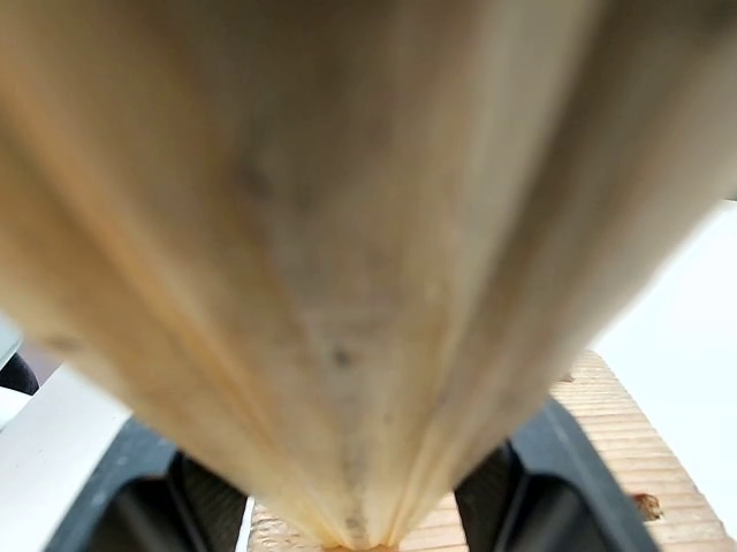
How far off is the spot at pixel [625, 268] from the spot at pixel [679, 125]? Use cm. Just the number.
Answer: 1.8
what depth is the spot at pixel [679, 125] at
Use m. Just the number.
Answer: 0.035
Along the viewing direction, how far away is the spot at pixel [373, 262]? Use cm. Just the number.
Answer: 4.1
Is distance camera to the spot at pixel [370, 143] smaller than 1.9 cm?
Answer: Nope.
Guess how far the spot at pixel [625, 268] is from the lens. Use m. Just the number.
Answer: 0.047
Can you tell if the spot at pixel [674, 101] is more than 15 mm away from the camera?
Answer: Yep.
